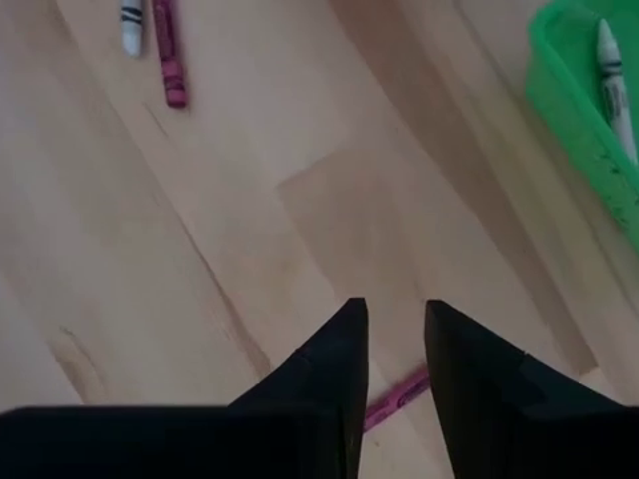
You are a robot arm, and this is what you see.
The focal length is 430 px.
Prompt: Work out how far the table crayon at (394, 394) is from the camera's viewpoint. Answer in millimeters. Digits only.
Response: 206

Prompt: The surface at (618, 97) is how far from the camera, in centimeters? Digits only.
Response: 17.5

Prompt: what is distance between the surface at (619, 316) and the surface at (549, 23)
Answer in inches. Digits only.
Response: 5.4

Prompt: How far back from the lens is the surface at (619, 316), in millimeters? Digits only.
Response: 190

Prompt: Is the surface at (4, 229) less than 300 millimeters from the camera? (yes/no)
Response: Yes

